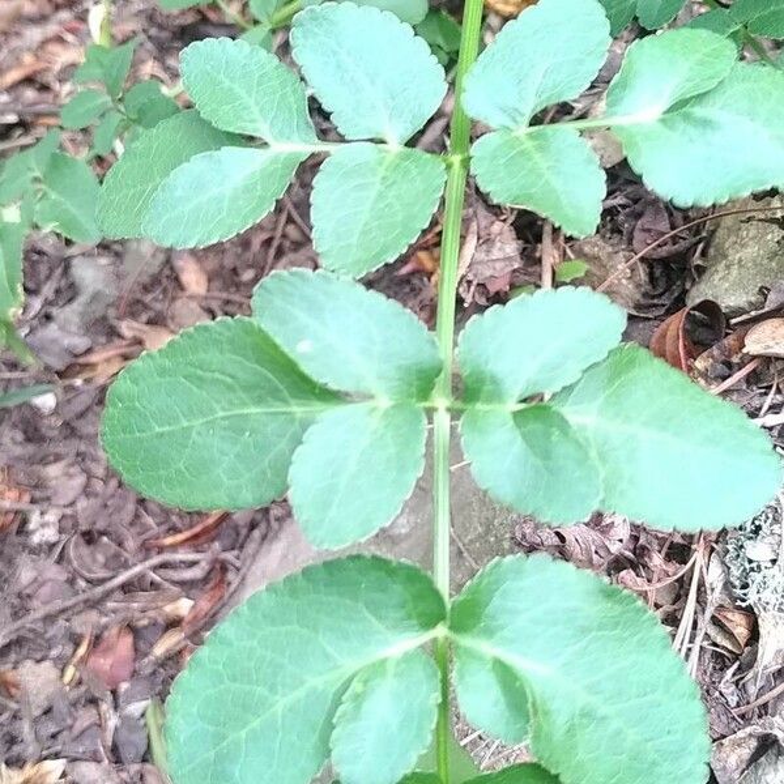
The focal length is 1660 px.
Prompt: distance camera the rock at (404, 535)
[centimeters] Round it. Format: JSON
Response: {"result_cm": 44}

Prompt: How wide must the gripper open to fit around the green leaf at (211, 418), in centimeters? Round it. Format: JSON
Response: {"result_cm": 3}

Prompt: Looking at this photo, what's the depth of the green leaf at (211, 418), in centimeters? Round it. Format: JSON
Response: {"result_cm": 31}

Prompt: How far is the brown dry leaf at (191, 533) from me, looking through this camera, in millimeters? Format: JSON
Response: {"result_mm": 456}

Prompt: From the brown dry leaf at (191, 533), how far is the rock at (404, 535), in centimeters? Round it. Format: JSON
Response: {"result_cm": 6}

